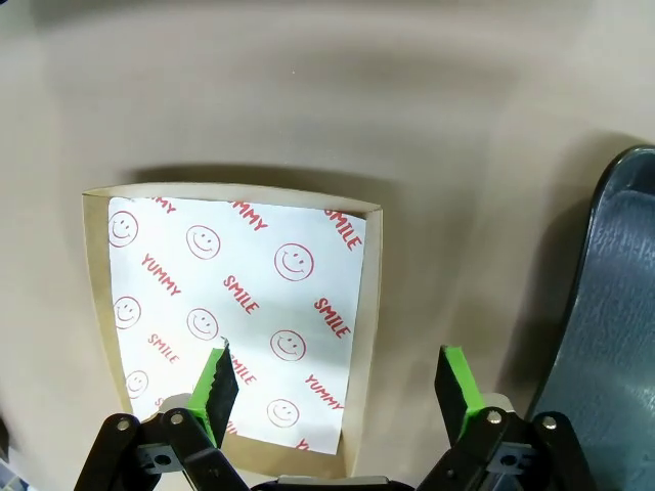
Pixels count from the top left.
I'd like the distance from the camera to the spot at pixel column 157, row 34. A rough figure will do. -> Depth: 14 cm.
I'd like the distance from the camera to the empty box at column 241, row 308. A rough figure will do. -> Depth: 17 cm.
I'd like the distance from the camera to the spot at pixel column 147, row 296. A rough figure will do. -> Depth: 17 cm.
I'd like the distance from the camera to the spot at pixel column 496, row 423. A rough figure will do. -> Depth: 8 cm.
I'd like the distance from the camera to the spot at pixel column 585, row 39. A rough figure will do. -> Depth: 11 cm.
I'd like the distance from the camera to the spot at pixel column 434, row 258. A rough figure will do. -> Depth: 16 cm.
